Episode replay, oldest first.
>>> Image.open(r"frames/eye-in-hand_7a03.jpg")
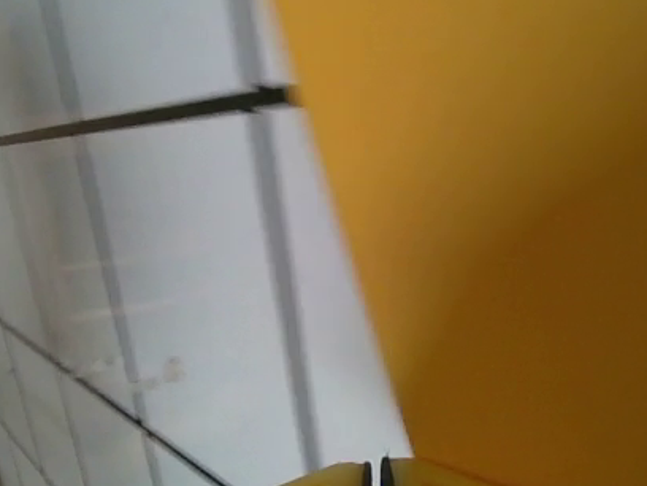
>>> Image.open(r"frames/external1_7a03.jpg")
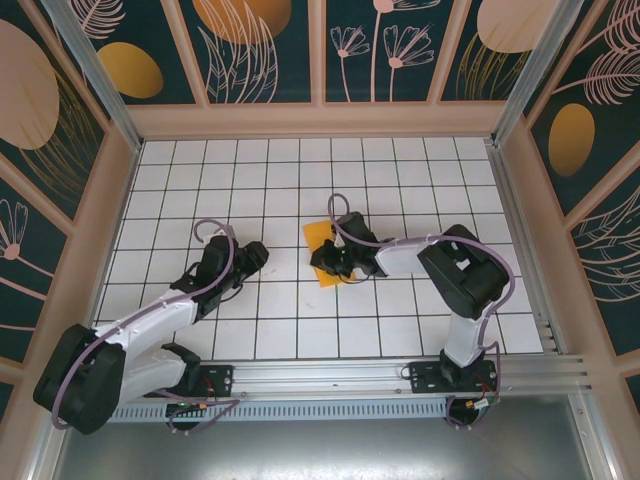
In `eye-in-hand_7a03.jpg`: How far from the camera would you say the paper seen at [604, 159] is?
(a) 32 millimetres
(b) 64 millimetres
b
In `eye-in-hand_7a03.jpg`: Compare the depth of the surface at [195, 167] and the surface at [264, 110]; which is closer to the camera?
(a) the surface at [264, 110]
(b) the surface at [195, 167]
a
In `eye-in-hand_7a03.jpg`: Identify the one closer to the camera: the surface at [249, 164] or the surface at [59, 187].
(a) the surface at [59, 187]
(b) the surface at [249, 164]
b
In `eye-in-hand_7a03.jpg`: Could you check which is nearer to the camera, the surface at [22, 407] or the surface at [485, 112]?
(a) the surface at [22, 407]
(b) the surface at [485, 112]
b
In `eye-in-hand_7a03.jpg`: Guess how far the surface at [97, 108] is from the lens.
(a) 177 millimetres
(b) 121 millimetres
a
